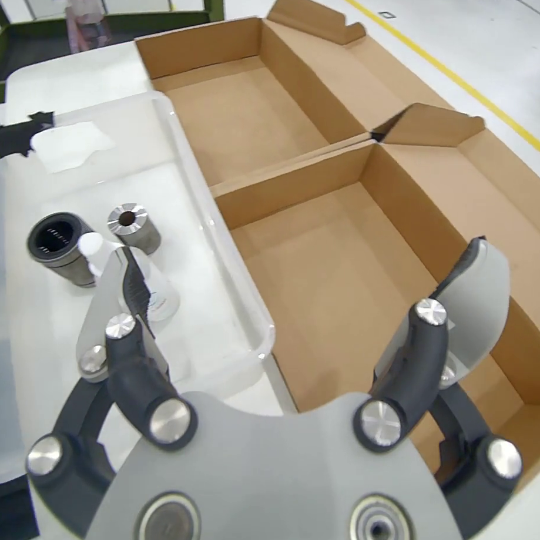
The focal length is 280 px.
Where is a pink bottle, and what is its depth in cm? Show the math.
Position in the image: (87, 27)
Edge pixels: (65, 13), (100, 5)
Size in pixels = √((100 - 65)² + (13 - 5)²) = 36 px
Physical size ≈ 9.4 cm
Distance = focal length × physical size / size in pixels = 280 × 9.4 / 36 = 73.1 cm
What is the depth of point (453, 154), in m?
0.420
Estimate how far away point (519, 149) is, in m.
1.428
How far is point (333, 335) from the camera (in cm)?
28.4
